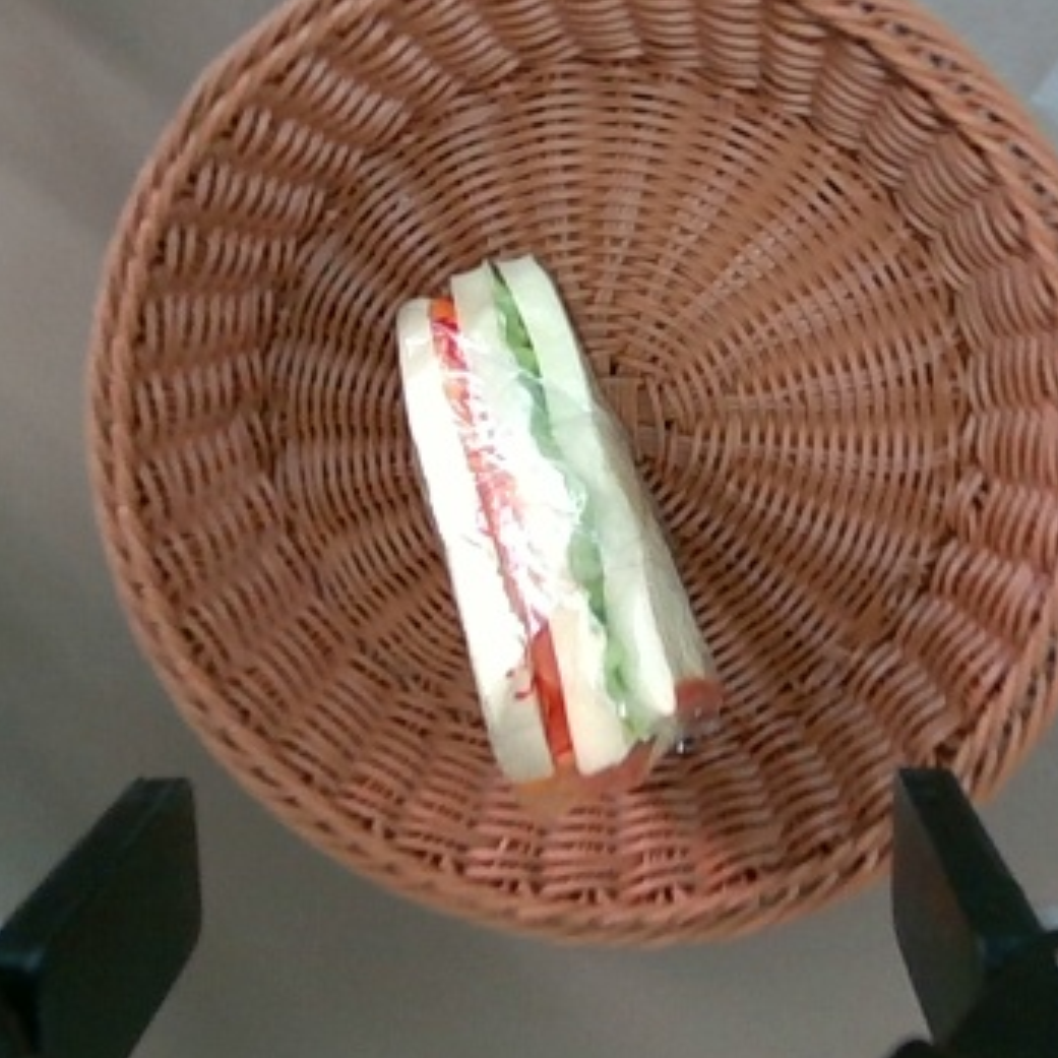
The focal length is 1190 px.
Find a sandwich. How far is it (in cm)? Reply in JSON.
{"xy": [544, 519], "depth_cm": 29.4}
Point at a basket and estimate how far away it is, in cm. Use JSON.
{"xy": [251, 218], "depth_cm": 35.2}
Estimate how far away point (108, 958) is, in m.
0.119
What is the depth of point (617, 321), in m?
0.362
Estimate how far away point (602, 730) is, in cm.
26.6
